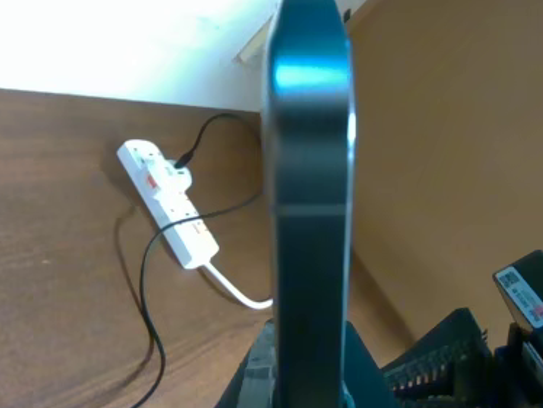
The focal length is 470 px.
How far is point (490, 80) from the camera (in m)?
0.86
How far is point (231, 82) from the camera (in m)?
0.93
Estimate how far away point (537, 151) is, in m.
0.82
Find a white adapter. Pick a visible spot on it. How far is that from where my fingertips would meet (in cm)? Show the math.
Where the fingertips would meet: at (308, 345), depth ≈ 9.5 cm
White adapter: at (161, 182), depth ≈ 63.3 cm
Ahead = object depth - fingertip depth = 63.3 - 9.5 = 53.8 cm
Right of the fingertips ≈ -20.2 cm
Down from the fingertips ≈ -2.8 cm
Straight-line distance = √(ahead² + right² + down²) = √(53.8² + (-20.2)² + (-2.8)²) = 57.5 cm
